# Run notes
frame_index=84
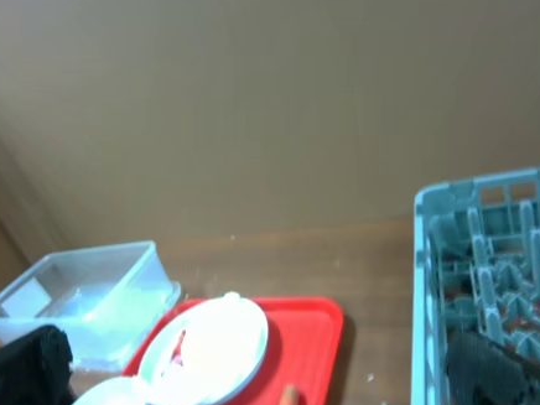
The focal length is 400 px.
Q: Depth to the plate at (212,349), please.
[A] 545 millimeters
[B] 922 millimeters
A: A
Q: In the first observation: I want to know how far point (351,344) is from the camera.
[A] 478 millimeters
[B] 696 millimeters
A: A
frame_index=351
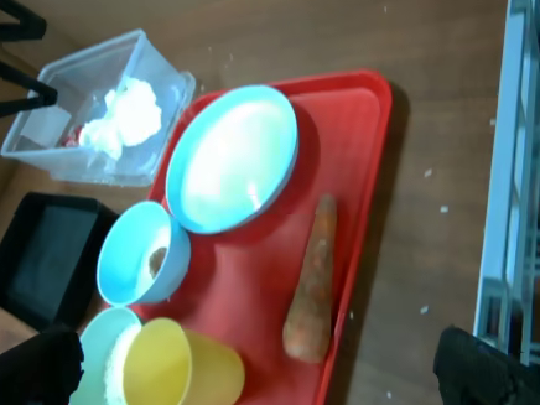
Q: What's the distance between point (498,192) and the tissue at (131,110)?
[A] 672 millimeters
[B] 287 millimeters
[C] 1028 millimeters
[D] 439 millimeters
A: D
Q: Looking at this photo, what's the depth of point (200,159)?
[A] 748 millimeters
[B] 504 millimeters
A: B
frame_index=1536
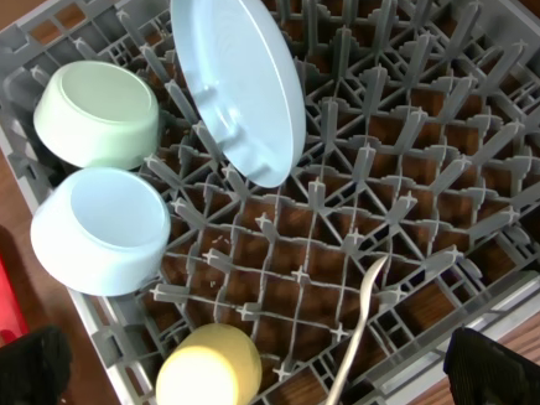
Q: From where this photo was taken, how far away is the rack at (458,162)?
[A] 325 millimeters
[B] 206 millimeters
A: A
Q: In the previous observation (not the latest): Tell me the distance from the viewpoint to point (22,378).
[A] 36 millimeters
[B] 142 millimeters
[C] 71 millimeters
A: C
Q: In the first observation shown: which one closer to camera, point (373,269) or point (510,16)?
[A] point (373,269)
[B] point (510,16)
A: B
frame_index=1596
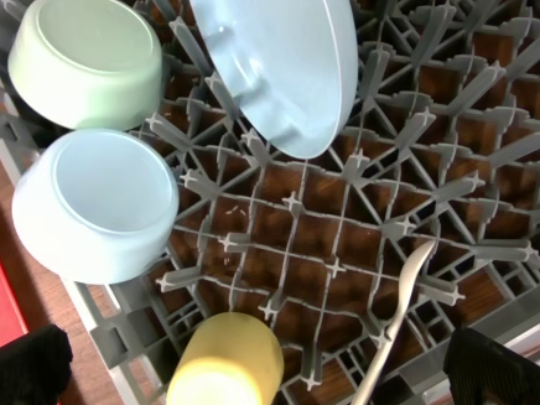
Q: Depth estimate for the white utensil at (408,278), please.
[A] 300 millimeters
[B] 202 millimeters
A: A
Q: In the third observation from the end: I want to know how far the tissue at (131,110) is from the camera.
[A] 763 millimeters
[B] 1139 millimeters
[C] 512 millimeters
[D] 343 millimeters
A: C
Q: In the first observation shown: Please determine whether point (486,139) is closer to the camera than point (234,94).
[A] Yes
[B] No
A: A
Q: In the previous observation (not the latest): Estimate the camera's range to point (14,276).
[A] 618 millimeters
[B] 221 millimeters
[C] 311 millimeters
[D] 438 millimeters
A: D
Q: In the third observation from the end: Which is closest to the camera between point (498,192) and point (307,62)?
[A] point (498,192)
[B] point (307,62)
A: A
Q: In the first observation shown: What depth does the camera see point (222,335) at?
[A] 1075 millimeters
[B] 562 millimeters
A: B
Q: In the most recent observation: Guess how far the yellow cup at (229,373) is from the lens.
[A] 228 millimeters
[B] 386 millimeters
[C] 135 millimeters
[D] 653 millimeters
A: A
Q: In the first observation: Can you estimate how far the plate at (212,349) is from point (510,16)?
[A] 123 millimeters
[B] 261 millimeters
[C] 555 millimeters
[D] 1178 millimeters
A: C
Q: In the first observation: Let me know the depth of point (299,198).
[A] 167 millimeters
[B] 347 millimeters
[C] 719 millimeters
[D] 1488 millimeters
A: C
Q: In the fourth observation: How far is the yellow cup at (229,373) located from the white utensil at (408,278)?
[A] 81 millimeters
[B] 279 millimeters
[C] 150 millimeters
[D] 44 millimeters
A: C
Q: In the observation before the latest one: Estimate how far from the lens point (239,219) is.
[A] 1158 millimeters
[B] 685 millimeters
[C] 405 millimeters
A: C
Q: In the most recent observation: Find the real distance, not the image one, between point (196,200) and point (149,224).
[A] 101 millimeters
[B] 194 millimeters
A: A
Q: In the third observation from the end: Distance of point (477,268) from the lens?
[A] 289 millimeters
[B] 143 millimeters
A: A
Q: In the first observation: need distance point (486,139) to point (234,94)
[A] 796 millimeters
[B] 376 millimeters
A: B
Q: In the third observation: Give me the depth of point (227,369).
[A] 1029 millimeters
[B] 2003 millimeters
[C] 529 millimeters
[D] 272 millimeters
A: D
